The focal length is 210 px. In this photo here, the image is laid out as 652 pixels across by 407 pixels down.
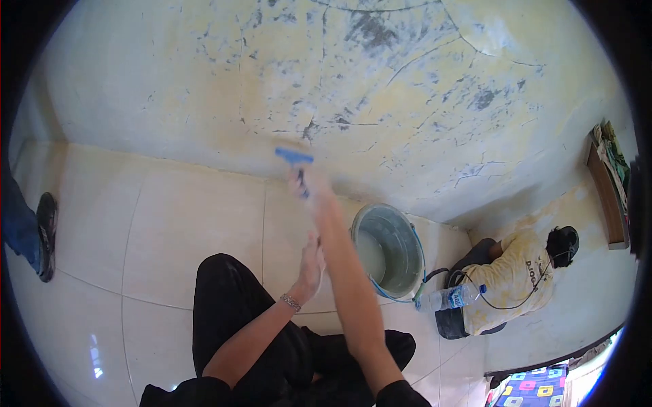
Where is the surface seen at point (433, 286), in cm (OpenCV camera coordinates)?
(51.0, 36.5, 82.3)

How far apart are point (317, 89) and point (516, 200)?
1247 mm

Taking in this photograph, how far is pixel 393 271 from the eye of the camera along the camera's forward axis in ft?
2.131

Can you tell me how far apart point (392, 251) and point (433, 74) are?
551 millimetres

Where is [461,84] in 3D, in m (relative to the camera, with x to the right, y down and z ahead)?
(0.314, -0.282, 0.336)

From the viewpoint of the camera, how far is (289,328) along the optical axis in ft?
1.377

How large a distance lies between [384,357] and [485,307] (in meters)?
0.742

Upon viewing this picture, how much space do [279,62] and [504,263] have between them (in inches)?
42.30

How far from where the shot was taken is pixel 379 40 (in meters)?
0.273

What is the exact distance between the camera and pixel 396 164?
0.626 metres

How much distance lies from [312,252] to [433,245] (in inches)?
35.33

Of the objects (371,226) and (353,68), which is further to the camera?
(371,226)

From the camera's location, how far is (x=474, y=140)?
0.501 metres

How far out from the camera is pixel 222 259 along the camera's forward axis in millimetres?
340

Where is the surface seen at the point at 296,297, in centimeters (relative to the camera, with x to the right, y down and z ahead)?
(-4.8, 15.6, 34.1)

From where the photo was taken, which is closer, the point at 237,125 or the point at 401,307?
the point at 237,125

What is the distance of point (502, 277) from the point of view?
60.3 cm

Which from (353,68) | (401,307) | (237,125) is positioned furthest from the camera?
(401,307)

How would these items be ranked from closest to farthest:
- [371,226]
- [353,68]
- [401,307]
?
1. [353,68]
2. [371,226]
3. [401,307]

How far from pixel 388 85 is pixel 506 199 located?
3.335 feet

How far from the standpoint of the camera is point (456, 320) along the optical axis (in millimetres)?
706

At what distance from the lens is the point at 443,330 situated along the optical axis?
2.429ft
